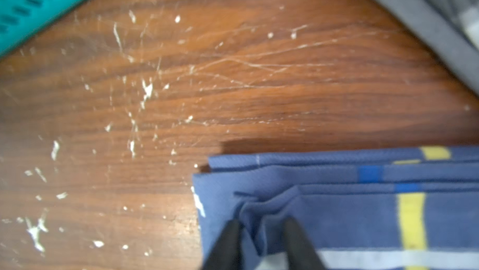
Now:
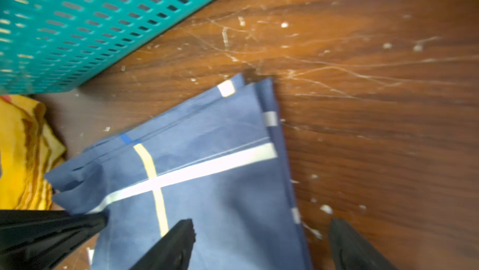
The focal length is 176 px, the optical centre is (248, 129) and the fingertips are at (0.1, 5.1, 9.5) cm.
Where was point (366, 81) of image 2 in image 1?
[258, 69]
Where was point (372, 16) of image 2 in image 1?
[255, 8]
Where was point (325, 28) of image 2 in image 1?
[216, 21]
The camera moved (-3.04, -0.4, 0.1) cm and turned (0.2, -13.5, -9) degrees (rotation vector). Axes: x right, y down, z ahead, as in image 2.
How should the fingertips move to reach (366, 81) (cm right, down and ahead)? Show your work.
Same point in image 1: (258, 69)
Lens distortion: small
Without the rotation = (258, 69) rotated by (-0.2, 13.5, 9) degrees = (311, 73)
Disparity in x = 311 − 366 = -55 px
Pixels from centre = 311 − 248 = 63 px
Depth = (focal length × move right − pixels from centre × move ahead) / disparity = (176 × (-3.04) − 63 × 0.1) / (-55) = (-535.04 − 6.3) / (-55) = -541.34 / (-55) = 9.8 cm
Right of the camera ≈ 6.6 cm
Down from the camera ≈ -2.5 cm
From the fingertips = (right, down, depth) − fingertips = (6.6, -2.5, 9.8) − (0.1, 5.1, 9.5) = (6.5, -7.6, 0.3) cm
Between the fingers? no
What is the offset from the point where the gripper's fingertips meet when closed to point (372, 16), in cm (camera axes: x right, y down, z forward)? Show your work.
Same point in image 1: (255, 8)
Lens distortion: small
Without the rotation = (255, 8) rotated by (-0.2, 13.5, 9) degrees = (318, 9)
Disparity in x = 318 − 372 = -54 px
Pixels from centre = 318 − 248 = 70 px
Depth = (focal length × move right − pixels from centre × move ahead) / disparity = (176 × (-3.04) − 70 × 0.1) / (-54) = (-535.04 − 7) / (-54) = -542.04 / (-54) = 10.0 cm
Right of the camera ≈ 7.1 cm
Down from the camera ≈ -6.0 cm
From the fingertips = (right, down, depth) − fingertips = (7.1, -6.0, 10.0) − (0.1, 5.1, 9.5) = (7.0, -11.1, 0.5) cm
Between the fingers? no
